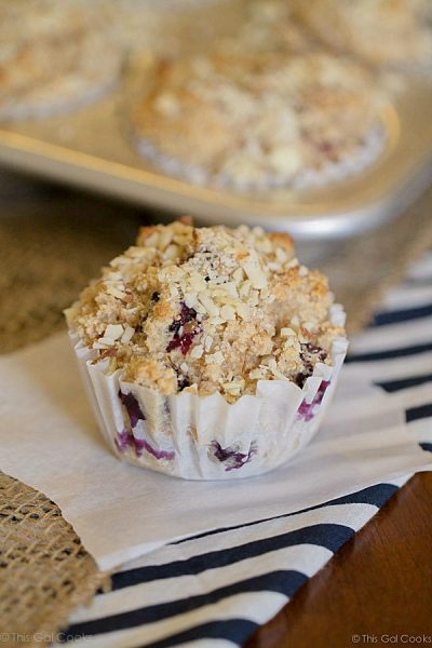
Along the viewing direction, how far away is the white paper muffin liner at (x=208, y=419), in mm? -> I'd say 303 millimeters.
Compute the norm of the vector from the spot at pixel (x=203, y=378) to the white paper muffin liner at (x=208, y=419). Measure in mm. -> Around 10 millimeters, point to point.
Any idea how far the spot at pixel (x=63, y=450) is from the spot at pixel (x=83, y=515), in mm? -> Looks like 28 millimeters.
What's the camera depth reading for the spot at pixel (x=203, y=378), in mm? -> The spot at pixel (x=203, y=378) sits about 303 millimeters away.
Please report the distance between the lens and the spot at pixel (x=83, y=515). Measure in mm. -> The camera is 308 millimeters from the spot at pixel (x=83, y=515).
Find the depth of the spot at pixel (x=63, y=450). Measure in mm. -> I'd say 330 millimeters.
